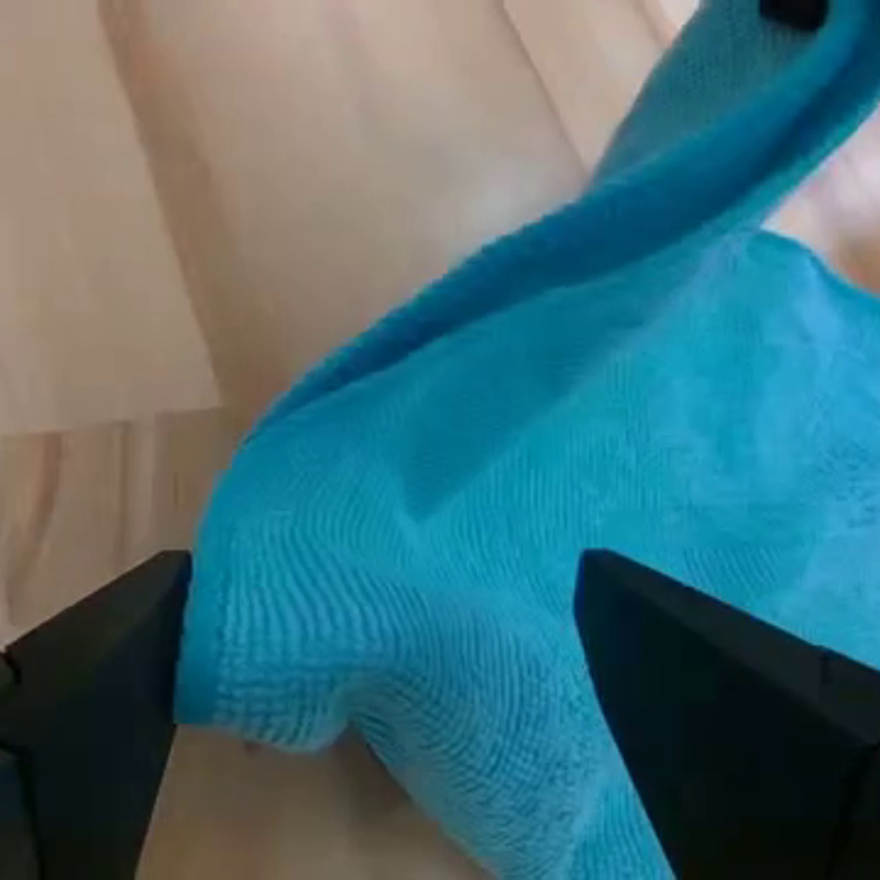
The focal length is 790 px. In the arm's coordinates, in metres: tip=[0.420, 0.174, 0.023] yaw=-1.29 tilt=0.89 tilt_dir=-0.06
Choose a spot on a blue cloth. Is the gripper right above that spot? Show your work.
Blue cloth: at (641, 392)
Going straight down, the gripper lands at: (366, 599)
Error right in the picture ≈ 0.084 m
Error up in the picture ≈ 0.065 m
Picture right, in the arm's axes = (cos(yaw), sin(yaw)) = (cos(-1.29), sin(-1.29)) = (0.277, -0.961)
Picture up, in the arm's axes = (-sin(yaw), cos(yaw)) = (0.961, 0.277)
Move = error right × picture right + error up × picture up = 0.084 × (0.277, -0.961) + 0.065 × (0.961, 0.277) = (0.086, -0.063) m
New position = tip + move = (0.420, 0.174) + (0.086, -0.063) = (0.506, 0.111) m
Length of the move = √(0.086² + (-0.063)²) = 0.107 m
Lined up (within 0.02 m)? 0.107 ≥ 0.02, so no
